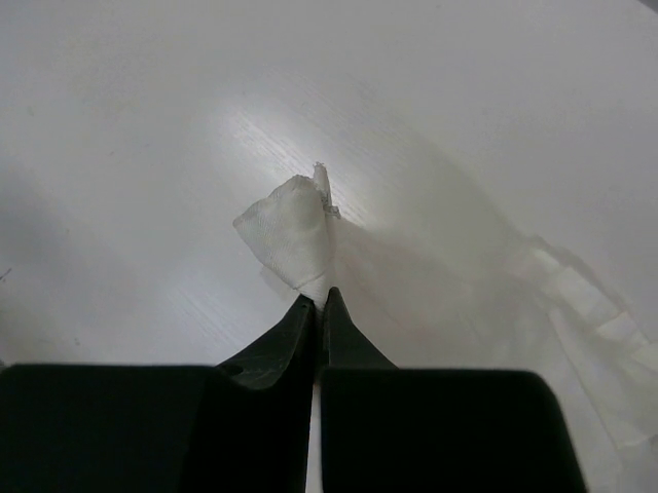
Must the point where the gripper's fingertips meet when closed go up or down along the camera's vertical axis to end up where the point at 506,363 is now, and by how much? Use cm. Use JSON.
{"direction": "down", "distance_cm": 9.1}

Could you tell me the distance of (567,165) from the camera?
0.365m

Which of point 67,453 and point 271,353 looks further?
point 271,353

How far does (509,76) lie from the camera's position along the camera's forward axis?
14.71 inches

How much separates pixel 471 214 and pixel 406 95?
0.130 metres

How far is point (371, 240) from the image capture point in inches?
15.44

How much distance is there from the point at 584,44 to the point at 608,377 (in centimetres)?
30.3

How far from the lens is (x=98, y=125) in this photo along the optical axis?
1.444 feet

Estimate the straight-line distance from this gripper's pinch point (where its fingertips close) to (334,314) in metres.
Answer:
0.038

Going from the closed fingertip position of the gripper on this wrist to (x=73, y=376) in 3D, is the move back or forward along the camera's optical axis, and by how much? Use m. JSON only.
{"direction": "back", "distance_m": 0.115}

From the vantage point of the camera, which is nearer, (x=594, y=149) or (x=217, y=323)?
(x=594, y=149)

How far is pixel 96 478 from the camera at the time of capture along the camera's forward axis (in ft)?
0.094

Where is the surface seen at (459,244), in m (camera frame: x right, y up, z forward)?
(0.114, -0.001, 0.379)

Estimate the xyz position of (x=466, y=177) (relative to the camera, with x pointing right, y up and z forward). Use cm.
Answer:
(12.0, 6.3, 37.9)

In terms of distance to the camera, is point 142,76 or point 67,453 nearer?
point 67,453

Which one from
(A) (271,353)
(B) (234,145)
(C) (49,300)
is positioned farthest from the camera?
(C) (49,300)

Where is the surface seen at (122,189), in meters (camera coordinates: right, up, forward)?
(-0.234, 0.059, 0.435)

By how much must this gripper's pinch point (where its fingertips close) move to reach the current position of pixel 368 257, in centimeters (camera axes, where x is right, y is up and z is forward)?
(3.5, 0.6, 24.3)

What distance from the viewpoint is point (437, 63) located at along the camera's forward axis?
0.384m

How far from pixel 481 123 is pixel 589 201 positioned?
120 mm

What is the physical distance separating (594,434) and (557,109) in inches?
11.74

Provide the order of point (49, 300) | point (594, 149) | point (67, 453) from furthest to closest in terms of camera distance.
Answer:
point (49, 300) > point (594, 149) > point (67, 453)

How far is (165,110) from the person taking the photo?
42.8 centimetres

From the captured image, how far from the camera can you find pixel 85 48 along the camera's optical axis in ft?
1.453

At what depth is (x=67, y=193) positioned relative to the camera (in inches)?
17.56

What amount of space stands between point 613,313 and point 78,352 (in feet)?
1.787

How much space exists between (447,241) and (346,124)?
150mm
